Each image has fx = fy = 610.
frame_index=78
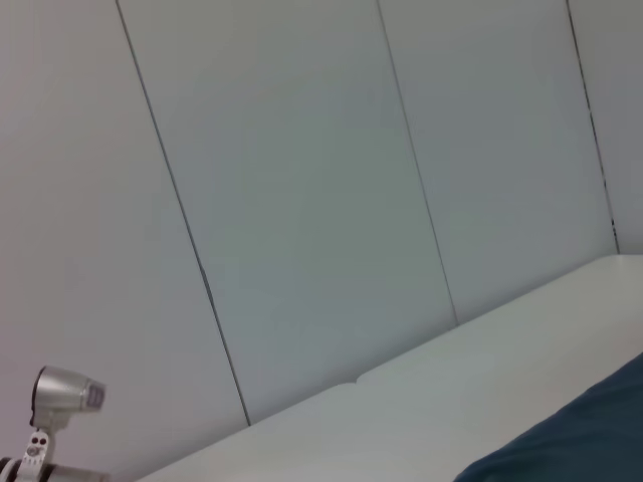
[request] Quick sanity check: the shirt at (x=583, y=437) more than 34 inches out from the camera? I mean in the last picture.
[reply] No.
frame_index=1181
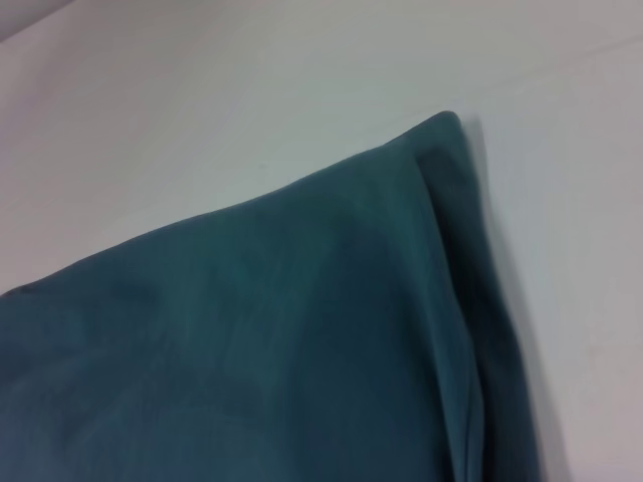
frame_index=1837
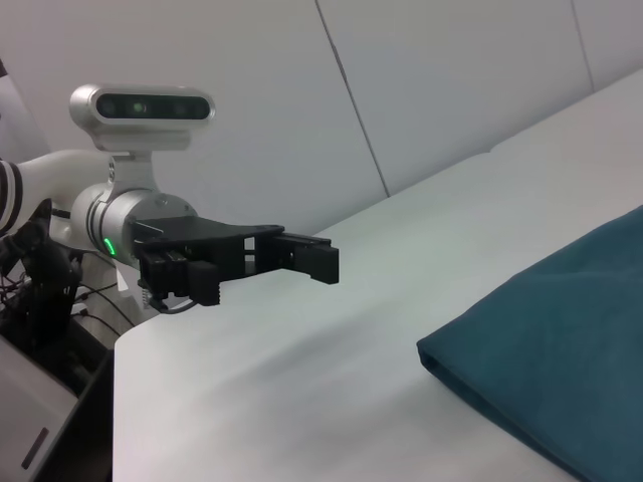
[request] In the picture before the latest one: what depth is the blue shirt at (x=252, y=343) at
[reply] Approx. 12.0 inches.
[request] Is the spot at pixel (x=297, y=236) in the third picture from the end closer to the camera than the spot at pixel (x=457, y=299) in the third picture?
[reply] No.
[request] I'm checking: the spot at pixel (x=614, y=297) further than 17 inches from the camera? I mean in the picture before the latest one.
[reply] No.
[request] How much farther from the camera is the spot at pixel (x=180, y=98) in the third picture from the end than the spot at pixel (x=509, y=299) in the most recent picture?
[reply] 15.1 inches.
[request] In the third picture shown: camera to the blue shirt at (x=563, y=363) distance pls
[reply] Approx. 14.4 inches.
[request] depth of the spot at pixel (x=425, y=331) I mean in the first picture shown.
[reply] Approx. 39.4 inches.
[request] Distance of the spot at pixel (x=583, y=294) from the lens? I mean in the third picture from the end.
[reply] Approx. 38.8 inches.
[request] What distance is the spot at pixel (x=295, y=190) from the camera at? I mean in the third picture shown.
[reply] Approx. 35.3 inches.
